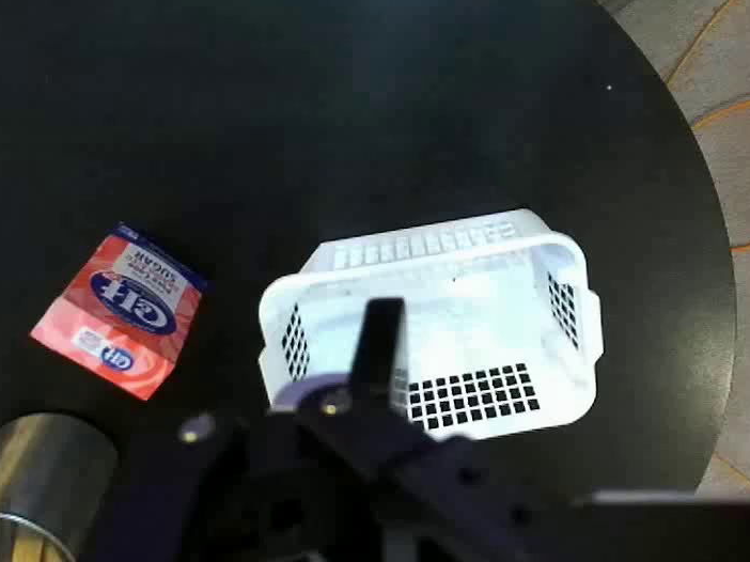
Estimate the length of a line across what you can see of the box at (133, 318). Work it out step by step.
Real size ≈ 9.8 cm
Endpoints: (75, 277), (179, 352)
Size in pixels = √((179 - 75)² + (352 - 277)²) = 128 px
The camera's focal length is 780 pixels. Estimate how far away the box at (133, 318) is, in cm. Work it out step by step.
Distance = focal length · real size / size in pixels = 780 · 9.8 / 128 = 59.7 cm
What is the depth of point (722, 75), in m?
1.51
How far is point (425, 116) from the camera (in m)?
0.72
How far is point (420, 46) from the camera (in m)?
0.70
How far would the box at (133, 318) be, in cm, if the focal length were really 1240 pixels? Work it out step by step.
Distance = focal length · real size / size in pixels = 1240 · 9.8 / 128 = 94.9 cm
